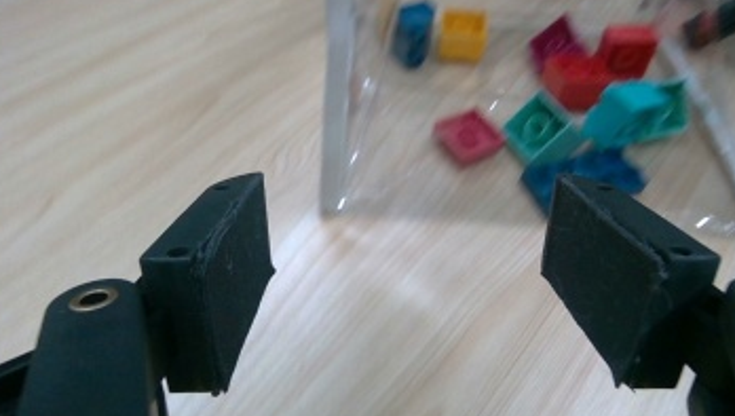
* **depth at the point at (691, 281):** 7.1 centimetres
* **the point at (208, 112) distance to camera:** 30.4 centimetres
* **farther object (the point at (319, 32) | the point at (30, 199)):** the point at (319, 32)
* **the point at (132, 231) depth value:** 24.6 centimetres
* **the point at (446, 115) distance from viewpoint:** 30.1 centimetres
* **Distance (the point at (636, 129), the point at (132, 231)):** 29.0 centimetres
